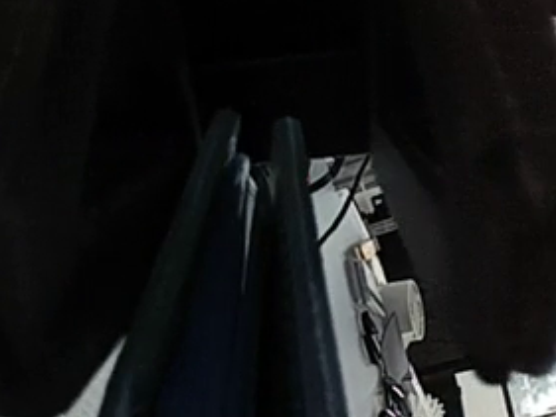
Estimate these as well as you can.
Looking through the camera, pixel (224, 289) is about 62 millimeters away.
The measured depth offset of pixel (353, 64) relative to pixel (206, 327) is 54 millimeters.
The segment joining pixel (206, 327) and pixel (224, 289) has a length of 5 millimeters.
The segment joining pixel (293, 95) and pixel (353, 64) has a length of 11 millimeters.
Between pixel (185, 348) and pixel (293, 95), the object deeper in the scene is pixel (293, 95).
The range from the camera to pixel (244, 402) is 53 millimeters.
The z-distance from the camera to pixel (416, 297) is 956 millimeters.
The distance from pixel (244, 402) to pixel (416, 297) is 932 millimeters.
